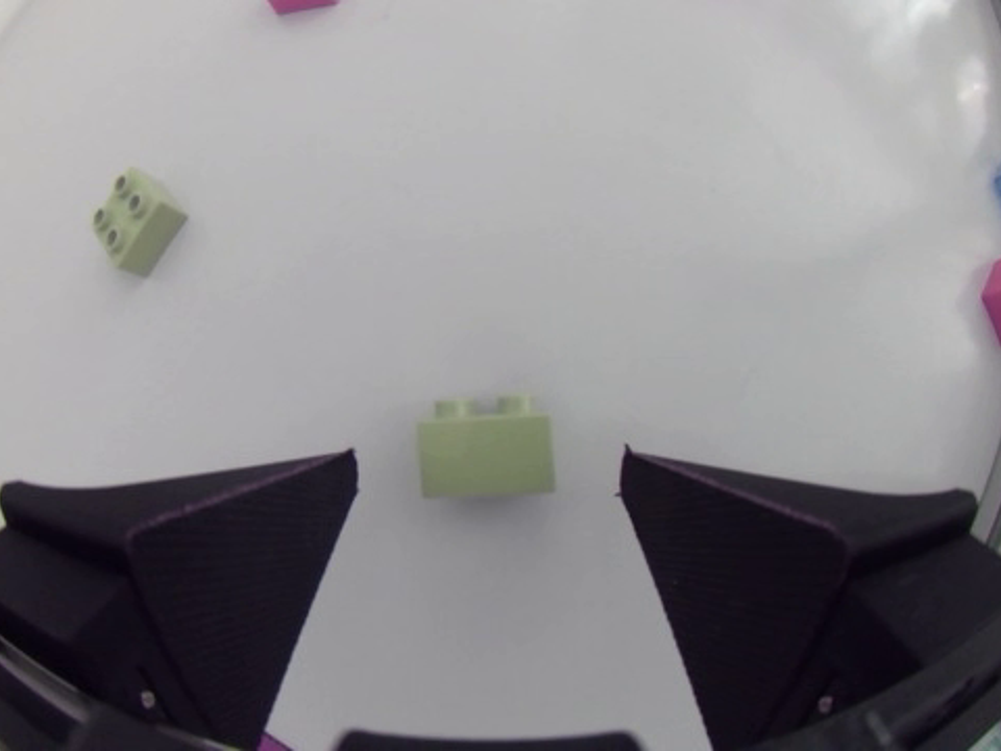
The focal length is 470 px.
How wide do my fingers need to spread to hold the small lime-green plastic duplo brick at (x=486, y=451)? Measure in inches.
0.7 inches.
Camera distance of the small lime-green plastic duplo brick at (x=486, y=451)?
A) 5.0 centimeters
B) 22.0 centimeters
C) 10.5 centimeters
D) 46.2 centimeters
C
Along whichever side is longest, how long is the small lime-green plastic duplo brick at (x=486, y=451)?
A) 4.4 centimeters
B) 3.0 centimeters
B
